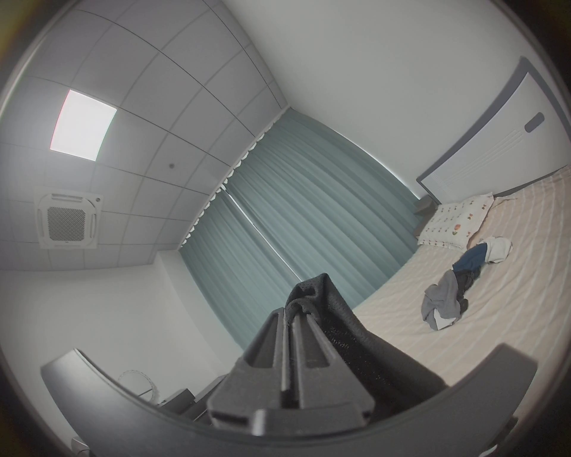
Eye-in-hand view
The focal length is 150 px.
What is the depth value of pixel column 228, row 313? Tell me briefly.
Approximately 226 cm.

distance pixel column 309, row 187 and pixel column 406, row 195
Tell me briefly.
Somewhere around 119 cm.

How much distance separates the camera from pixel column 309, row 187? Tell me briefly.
Looks like 189 cm.

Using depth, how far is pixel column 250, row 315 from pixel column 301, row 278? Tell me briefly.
Around 103 cm, point to point.

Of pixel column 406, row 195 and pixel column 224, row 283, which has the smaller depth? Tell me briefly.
Pixel column 406, row 195 is closer.

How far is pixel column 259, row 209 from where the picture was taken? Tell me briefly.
Around 212 cm.

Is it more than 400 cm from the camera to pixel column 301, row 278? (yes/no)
No

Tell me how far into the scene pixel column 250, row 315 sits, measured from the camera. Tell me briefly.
211 cm.

